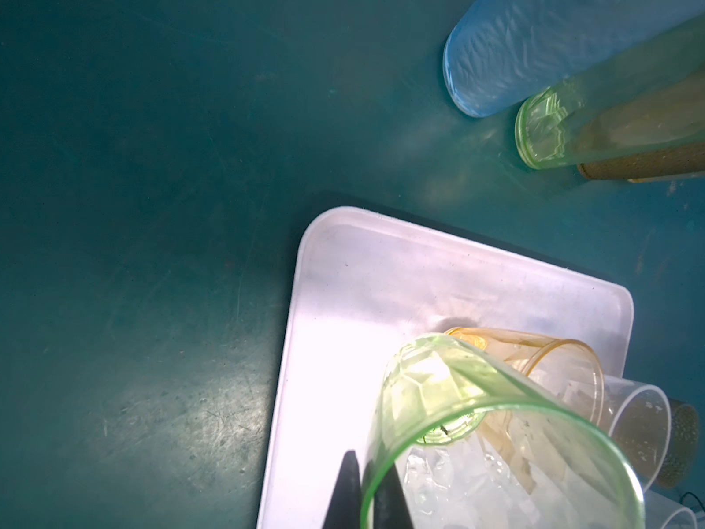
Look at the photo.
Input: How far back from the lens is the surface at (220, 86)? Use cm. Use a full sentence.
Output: The estimated depth of the surface at (220, 86) from the camera is 18.2 centimetres.
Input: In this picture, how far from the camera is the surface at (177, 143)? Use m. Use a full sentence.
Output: The surface at (177, 143) appears at a camera distance of 0.175 metres.
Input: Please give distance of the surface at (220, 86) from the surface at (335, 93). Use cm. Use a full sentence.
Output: The distance from the surface at (220, 86) to the surface at (335, 93) is 7.0 centimetres.
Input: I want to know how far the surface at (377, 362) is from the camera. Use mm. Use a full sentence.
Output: From the lens, the surface at (377, 362) is about 217 millimetres away.
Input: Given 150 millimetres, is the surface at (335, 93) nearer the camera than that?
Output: no
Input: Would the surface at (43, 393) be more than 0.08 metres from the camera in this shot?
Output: yes
